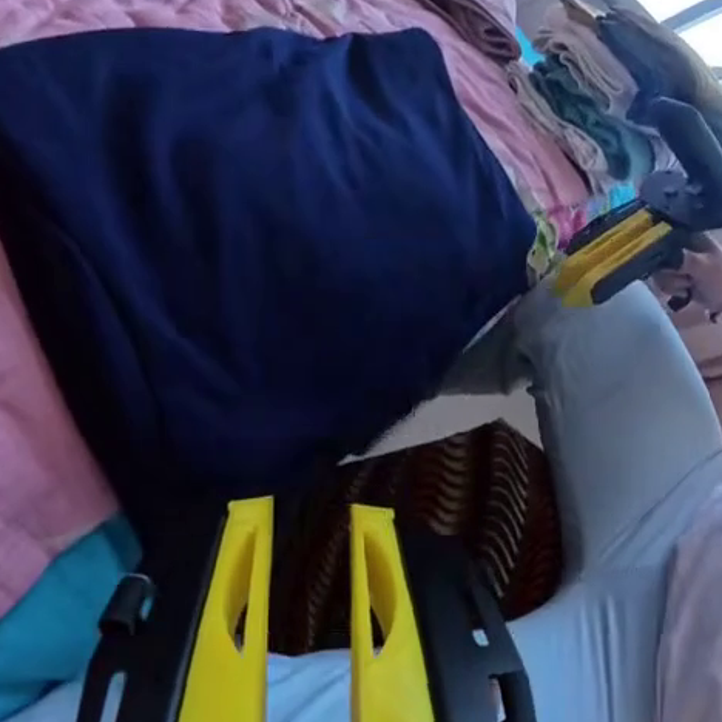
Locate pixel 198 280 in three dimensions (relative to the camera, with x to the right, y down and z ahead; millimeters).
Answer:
(-79, -43, 211)

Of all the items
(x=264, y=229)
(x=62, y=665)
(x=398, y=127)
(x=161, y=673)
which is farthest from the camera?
(x=398, y=127)

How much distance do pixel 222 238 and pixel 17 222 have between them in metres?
0.10

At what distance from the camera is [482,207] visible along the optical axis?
409mm

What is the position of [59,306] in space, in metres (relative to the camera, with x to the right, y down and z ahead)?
(-0.129, -0.032, 0.165)

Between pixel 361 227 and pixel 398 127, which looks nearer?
pixel 361 227

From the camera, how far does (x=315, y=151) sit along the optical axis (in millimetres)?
288

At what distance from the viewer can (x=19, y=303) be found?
0.505ft

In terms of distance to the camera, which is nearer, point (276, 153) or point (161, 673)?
point (161, 673)

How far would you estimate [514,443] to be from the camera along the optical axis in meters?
0.41

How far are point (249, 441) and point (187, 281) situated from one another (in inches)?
3.44

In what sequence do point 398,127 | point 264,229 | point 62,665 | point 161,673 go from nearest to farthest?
point 161,673 → point 62,665 → point 264,229 → point 398,127

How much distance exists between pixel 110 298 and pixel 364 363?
0.529 ft

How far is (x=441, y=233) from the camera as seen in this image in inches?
13.99

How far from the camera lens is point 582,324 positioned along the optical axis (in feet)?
1.57

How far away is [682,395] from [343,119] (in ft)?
1.26

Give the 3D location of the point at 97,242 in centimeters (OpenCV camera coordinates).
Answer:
(-11.9, -6.3, 18.3)

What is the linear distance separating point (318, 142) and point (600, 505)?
0.36 metres

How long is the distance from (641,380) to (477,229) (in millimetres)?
217

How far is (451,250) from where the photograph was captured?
0.36m

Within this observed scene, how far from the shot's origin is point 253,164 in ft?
0.83

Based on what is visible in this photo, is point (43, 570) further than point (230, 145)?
No

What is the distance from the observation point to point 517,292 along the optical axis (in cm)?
50.9
